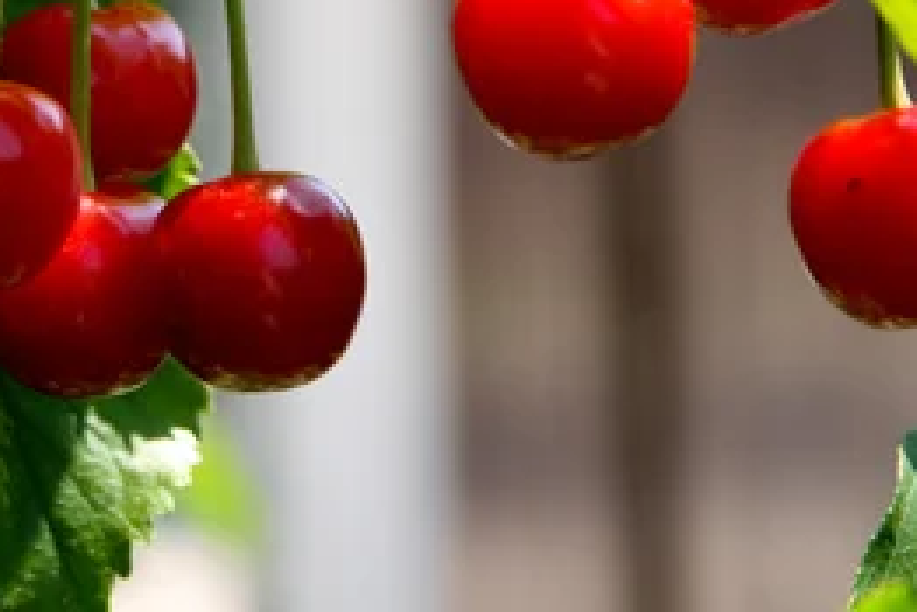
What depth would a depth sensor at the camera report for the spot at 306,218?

39.3 cm.

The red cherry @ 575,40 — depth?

38.3 cm.

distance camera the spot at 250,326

38.9 cm.

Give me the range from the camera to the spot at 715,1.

40.6 cm.

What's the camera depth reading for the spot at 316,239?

39.4 cm.

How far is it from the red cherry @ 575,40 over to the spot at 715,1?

2.8 cm.

